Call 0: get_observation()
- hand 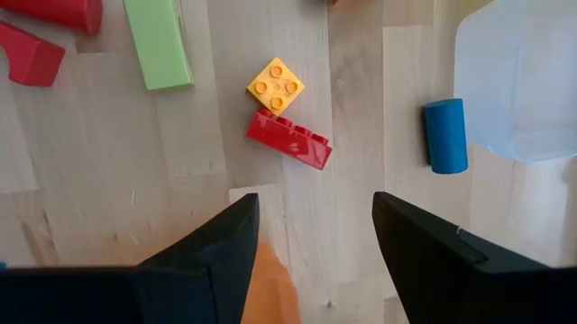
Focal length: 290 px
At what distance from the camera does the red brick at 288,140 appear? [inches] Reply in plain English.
8.6 in.
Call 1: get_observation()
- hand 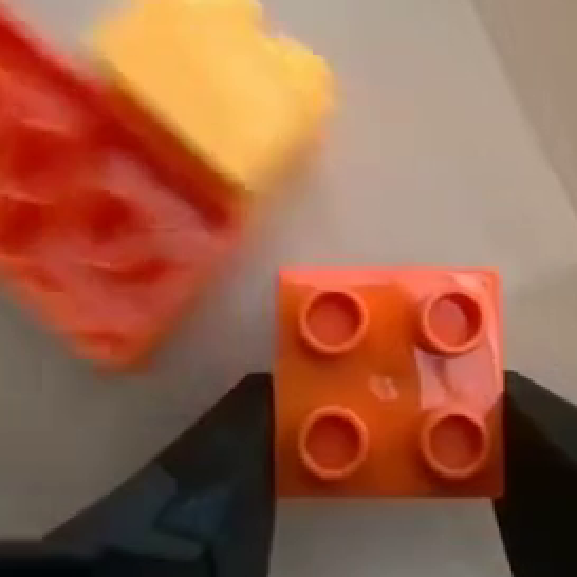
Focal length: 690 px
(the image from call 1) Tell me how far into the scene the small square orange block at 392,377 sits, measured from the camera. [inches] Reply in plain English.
Somewhere near 3.6 in.
